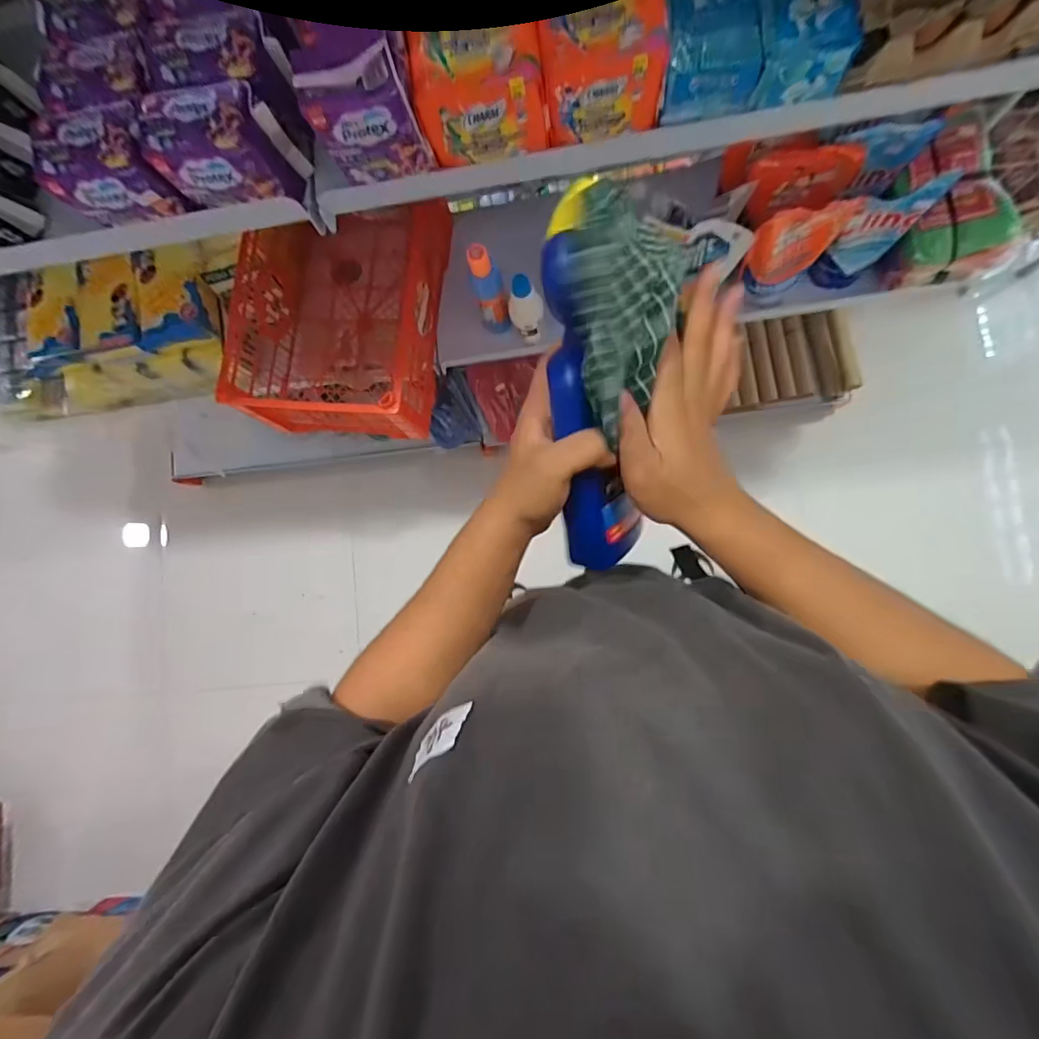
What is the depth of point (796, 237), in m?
0.677
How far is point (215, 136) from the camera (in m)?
0.419
